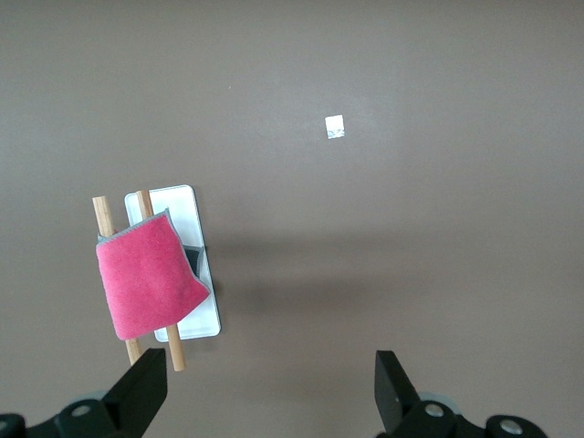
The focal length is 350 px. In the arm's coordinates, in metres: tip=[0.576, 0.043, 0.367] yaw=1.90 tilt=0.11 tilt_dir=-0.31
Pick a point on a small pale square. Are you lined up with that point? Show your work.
Small pale square: at (335, 127)
Going straight down, the gripper lands at: (303, 221)
Offset right in the picture ≈ 0.047 m
Offset up in the picture ≈ 0.136 m
Picture right, in the arm's axes = (cos(yaw), sin(yaw)) = (cos(1.90), sin(1.90)) = (-0.323, 0.946)
Picture up, in the arm's axes = (-sin(yaw), cos(yaw)) = (-0.946, -0.323)
Move = offset right × picture right + offset up × picture up = 0.047 × (-0.323, 0.946) + 0.136 × (-0.946, -0.323) = (-0.144, 0.001) m
Target = tip + move = (0.576, 0.043) + (-0.144, 0.001) = (0.432, 0.044) m
Distance to move = √((-0.144)² + 0.001²) = 0.144 m
Lined up (within 0.02 m)? 0.144 ≥ 0.02, so no
